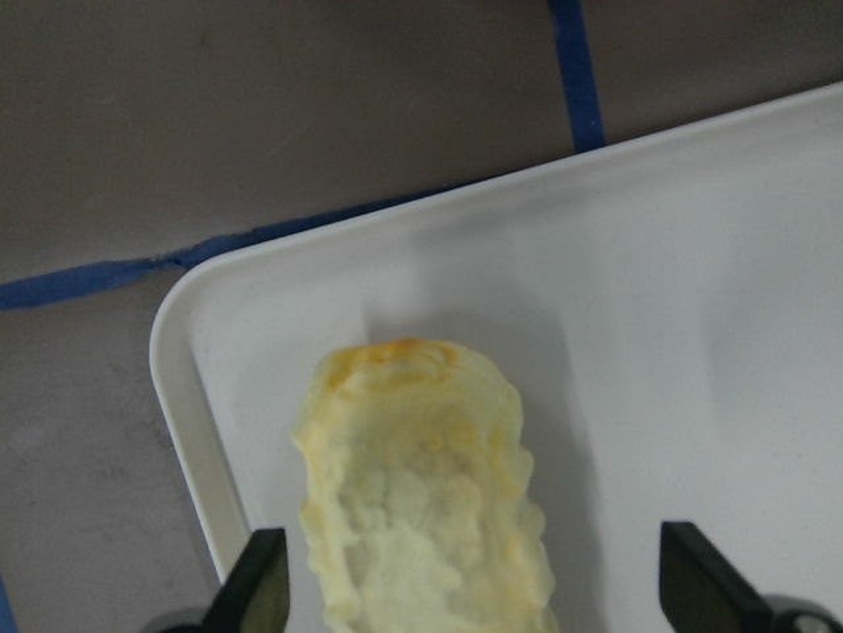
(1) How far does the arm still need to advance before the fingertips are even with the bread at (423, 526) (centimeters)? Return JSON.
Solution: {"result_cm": 0.6}
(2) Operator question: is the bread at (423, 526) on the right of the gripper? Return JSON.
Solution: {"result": false}
